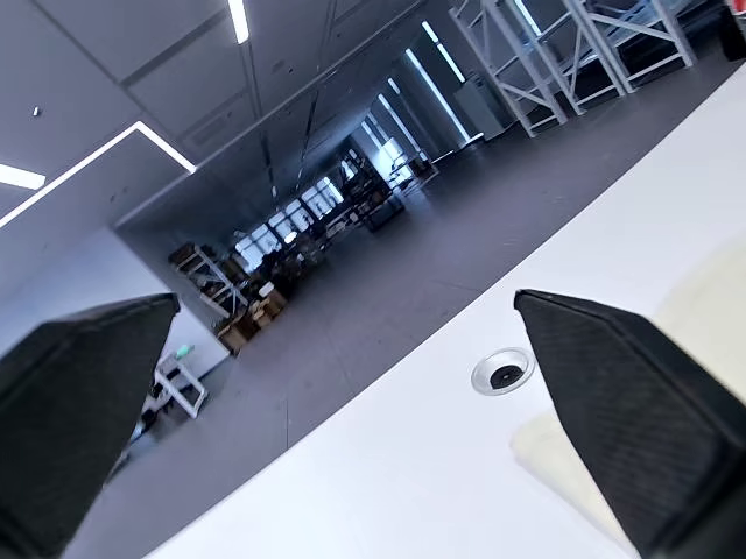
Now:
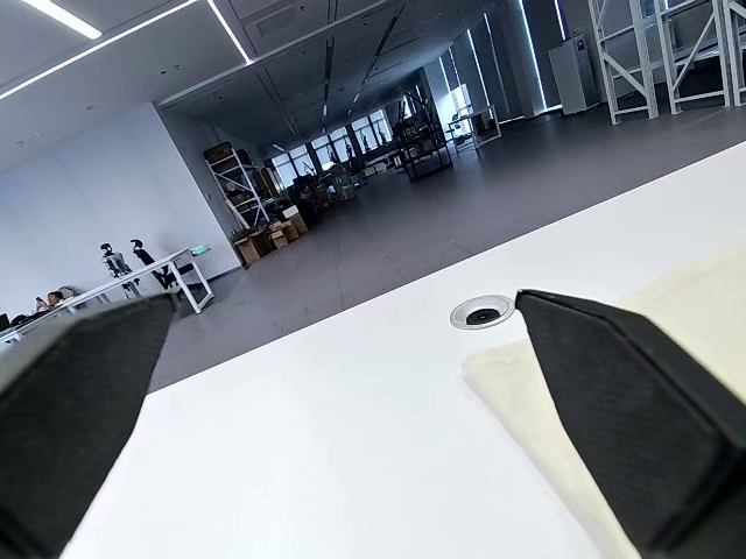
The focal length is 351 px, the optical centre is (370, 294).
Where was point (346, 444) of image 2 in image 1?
out of view
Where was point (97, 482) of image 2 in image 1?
on the gripper
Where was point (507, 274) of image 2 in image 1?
[509, 319]
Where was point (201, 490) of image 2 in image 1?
out of view
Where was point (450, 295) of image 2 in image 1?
[461, 355]
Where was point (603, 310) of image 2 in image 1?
on the gripper
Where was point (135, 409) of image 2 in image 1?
on the gripper
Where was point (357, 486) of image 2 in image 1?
out of view
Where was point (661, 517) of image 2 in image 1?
on the gripper
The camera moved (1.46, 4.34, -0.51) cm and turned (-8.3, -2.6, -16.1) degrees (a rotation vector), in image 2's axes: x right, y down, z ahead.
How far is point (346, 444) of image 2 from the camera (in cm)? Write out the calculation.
Match in image 1: out of view, so can't triangulate
Depth ~ 29.0 cm
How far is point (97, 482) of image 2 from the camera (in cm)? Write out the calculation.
Match in image 1: it moves with the camera, so can't triangulate
Depth ~ 6.5 cm
